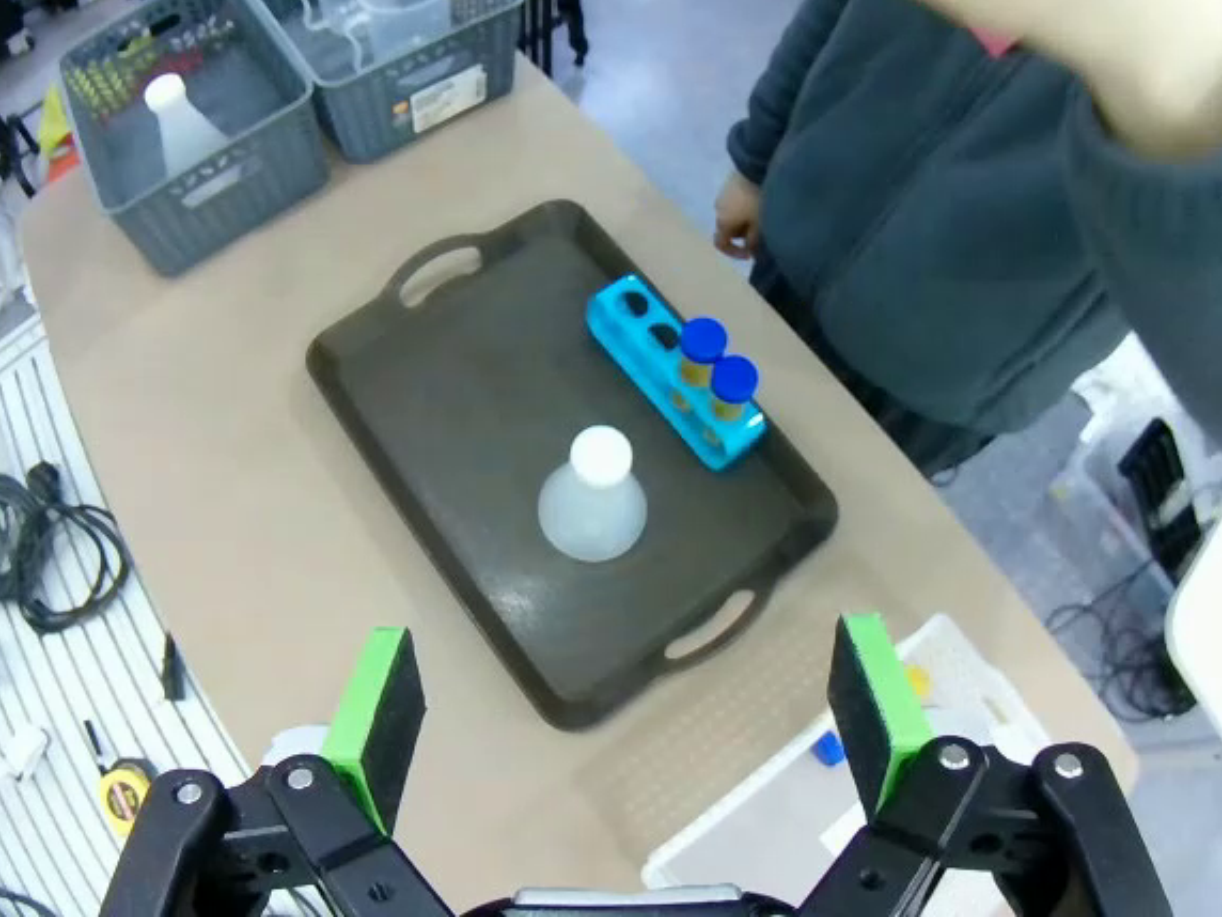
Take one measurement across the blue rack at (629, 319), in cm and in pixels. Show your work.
Real size ≈ 17.4 cm
Edge pixels: (600, 290), (745, 451)
Size in the image = √((745 - 600)² + (451 - 290)²) = 217 px
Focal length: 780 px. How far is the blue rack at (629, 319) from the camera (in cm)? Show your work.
Distance = focal length · real size / size in the image = 780 · 17.4 / 217 = 62.5 cm
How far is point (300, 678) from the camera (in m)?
0.549
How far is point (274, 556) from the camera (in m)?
0.583
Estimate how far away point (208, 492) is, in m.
0.598
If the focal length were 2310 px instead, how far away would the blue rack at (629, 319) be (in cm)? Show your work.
Distance = focal length · real size / size in the image = 2310 · 17.4 / 217 = 185.2 cm
